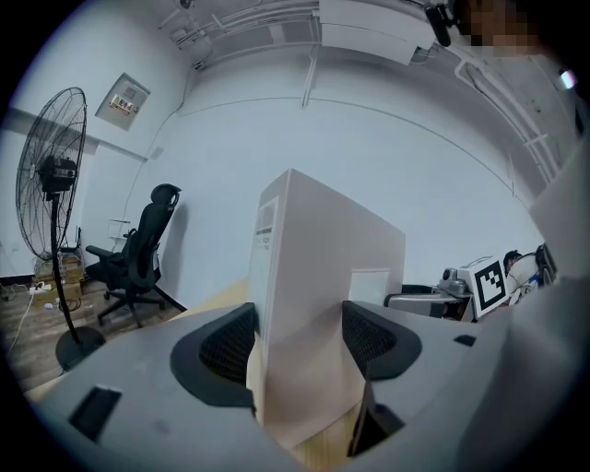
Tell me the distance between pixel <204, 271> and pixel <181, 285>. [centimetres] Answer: 36.0
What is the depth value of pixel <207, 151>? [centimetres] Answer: 97.8
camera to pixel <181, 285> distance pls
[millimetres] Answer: 1006
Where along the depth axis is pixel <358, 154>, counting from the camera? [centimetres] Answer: 80.7
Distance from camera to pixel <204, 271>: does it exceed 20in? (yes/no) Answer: yes
